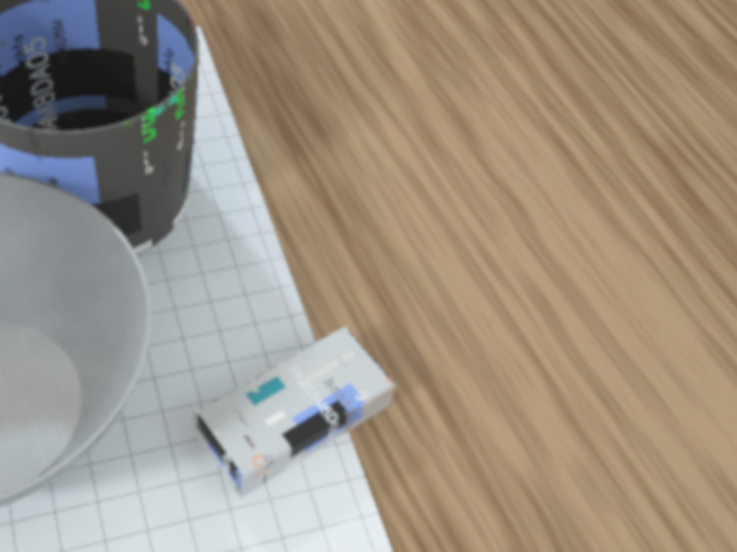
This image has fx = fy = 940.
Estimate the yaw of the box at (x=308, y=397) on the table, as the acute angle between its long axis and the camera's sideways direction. 38°
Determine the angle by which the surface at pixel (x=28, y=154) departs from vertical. 2°
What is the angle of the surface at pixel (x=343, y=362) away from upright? 90°
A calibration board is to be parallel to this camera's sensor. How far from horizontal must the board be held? 38°
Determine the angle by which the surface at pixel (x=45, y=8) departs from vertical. 3°
